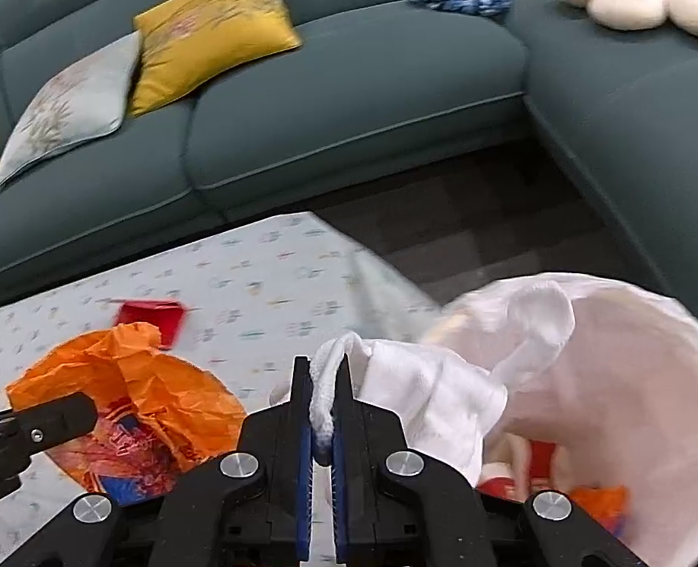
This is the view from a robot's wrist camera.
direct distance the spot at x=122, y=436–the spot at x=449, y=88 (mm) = 811
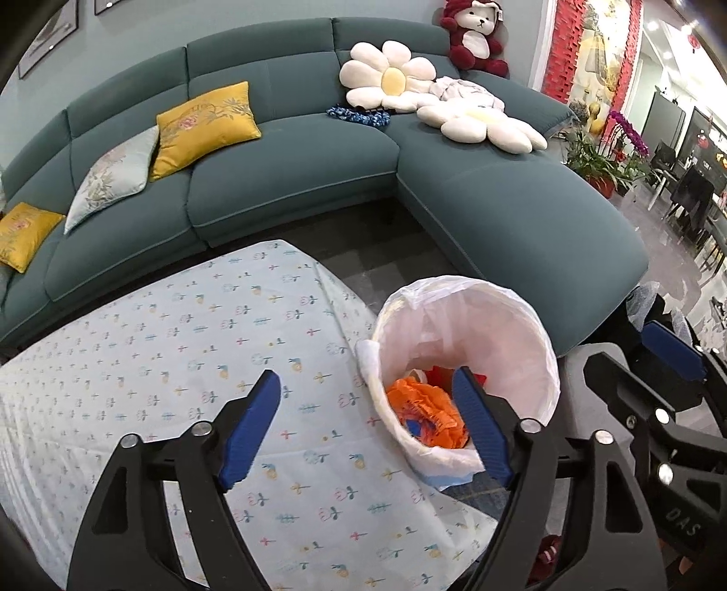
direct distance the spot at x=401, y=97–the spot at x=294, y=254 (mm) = 1063
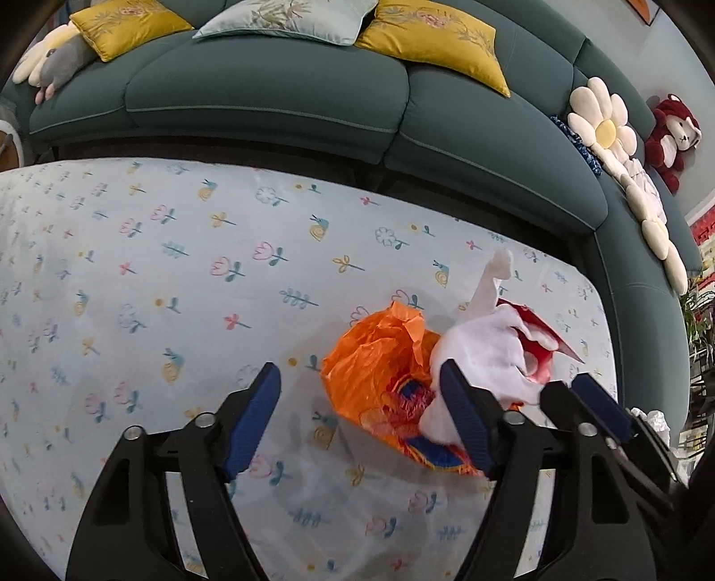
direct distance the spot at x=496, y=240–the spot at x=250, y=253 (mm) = 214
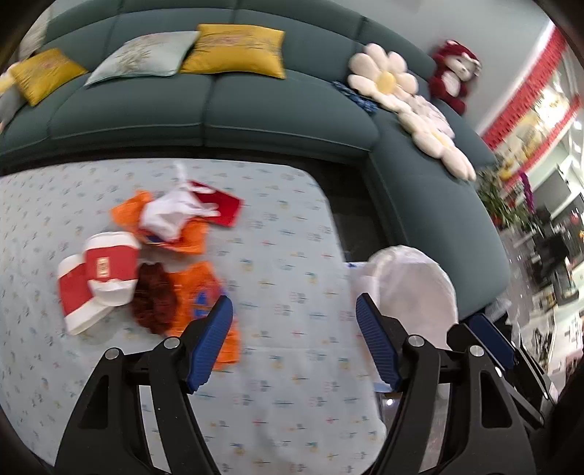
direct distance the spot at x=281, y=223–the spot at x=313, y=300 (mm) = 133
